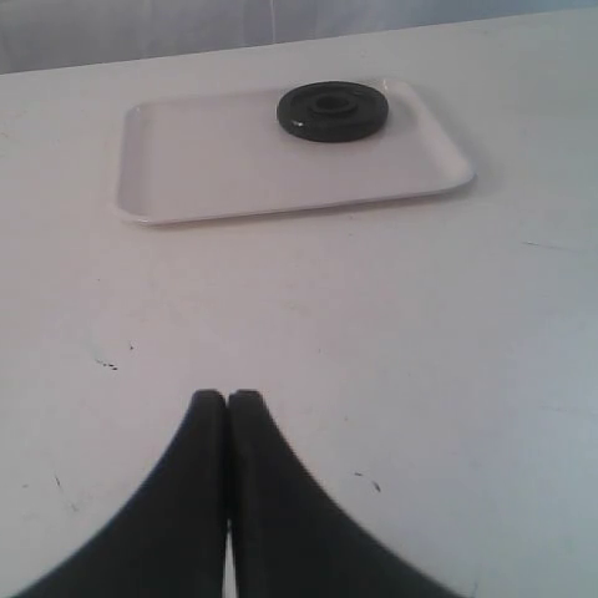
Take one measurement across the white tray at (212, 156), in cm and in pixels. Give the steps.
Actual size: about 25.7 cm
Edges: (121, 166), (447, 133)
Size in the image = sqrt((447 - 121)^2 + (166 - 133)^2) = 328 px
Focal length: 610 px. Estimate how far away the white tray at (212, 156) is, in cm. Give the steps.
Depth = focal length * actual size / size in the image = 610 * 25.7 / 328 = 47.8 cm
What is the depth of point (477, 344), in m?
0.326
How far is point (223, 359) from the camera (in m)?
0.331
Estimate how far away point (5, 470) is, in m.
0.291
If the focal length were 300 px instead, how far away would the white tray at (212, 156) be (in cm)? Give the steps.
Depth = focal length * actual size / size in the image = 300 * 25.7 / 328 = 23.5 cm
